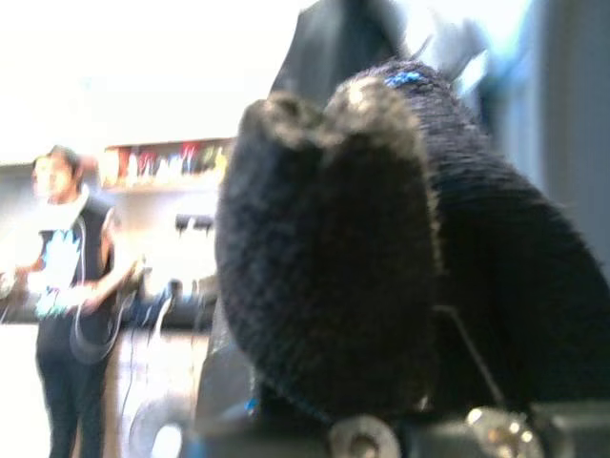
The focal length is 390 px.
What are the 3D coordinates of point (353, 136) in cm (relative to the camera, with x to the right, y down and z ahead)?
(0.8, -1.4, 6.1)

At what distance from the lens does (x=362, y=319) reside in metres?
0.07

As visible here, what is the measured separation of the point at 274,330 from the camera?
0.07 meters

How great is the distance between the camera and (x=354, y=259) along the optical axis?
0.222 ft

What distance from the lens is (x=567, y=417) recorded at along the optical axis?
0.208 feet

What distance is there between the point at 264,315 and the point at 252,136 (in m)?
0.03

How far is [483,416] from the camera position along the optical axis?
64mm

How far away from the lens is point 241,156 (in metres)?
0.07

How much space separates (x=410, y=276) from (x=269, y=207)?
0.03m

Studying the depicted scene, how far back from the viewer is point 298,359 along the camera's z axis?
0.07 metres

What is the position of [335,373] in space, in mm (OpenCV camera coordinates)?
(5, 28, 72)

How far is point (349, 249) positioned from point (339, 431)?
0.03m

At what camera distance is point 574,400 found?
0.231 feet

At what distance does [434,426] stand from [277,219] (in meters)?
0.04

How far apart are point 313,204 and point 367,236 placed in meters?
0.01

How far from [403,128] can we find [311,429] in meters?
0.05

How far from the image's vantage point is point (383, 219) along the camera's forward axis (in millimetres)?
67

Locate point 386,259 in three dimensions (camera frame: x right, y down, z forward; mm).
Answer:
(14, 6, 69)
